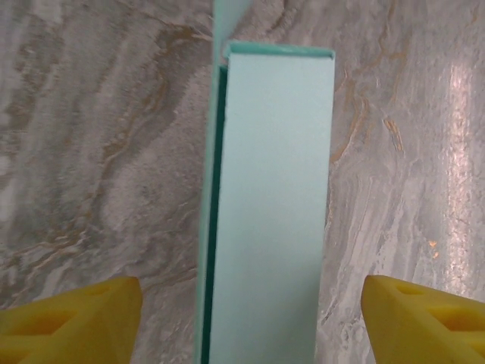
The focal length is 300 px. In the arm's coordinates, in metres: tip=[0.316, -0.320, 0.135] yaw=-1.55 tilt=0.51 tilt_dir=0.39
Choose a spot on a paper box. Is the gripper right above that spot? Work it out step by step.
Paper box: pixel (269, 205)
Going straight down, the gripper lands at: (257, 282)
Error right in the picture ≈ 0.005 m
Error up in the picture ≈ 0.027 m
Picture right, in the arm's axes = (cos(yaw), sin(yaw)) = (cos(-1.55), sin(-1.55)) = (0.021, -1.000)
Picture up, in the arm's axes = (-sin(yaw), cos(yaw)) = (1.000, 0.021)
Move = error right * picture right + error up * picture up = 0.005 * (0.021, -1.000) + 0.027 * (1.000, 0.021) = (0.027, -0.004) m
New position = tip + move = (0.316, -0.320) + (0.027, -0.004) = (0.343, -0.324) m
Length of the move = sqrt(0.027^2 + (-0.004)^2) = 0.027 m
Lined up (within 0.02 m)? 0.027 >= 0.02, so no
